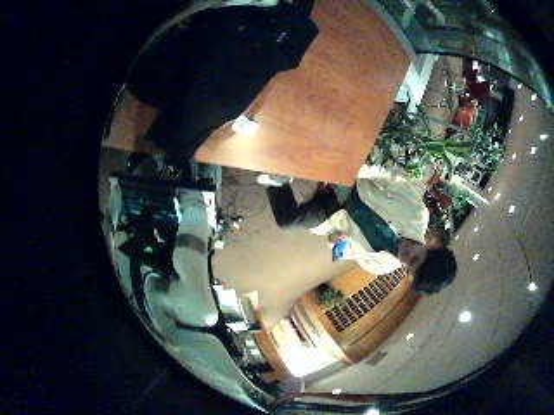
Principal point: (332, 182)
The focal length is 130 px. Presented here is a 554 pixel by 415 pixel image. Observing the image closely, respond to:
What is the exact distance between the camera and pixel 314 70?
0.792ft

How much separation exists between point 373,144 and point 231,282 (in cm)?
280.7

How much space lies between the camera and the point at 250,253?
1.409m

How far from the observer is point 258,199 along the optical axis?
1168mm

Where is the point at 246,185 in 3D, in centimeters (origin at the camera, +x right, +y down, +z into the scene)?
(-76.5, 2.9, 103.5)

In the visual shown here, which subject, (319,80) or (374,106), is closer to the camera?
(319,80)

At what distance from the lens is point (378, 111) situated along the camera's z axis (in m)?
0.406

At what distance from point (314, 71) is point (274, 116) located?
14.3cm

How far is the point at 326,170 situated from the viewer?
0.417 metres

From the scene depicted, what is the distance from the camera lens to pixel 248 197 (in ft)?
3.595

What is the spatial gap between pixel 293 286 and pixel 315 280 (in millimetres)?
779

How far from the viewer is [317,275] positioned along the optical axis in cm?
297.6

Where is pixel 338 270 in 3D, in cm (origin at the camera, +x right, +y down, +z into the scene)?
(19.7, 274.8, 357.2)

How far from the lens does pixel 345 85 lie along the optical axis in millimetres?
301

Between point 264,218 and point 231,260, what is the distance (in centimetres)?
87.9

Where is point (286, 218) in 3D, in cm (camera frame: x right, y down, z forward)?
(-26.4, 20.9, 71.2)

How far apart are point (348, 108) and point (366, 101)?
7.2 centimetres

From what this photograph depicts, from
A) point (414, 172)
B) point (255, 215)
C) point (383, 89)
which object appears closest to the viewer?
point (383, 89)

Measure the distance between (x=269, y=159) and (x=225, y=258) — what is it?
6.103 ft

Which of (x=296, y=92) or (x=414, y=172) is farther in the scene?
(x=414, y=172)

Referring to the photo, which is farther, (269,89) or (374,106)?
(374,106)

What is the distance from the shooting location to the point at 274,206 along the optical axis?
2.544ft

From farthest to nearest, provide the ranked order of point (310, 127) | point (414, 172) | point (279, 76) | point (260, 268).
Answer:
point (260, 268) > point (414, 172) > point (310, 127) > point (279, 76)
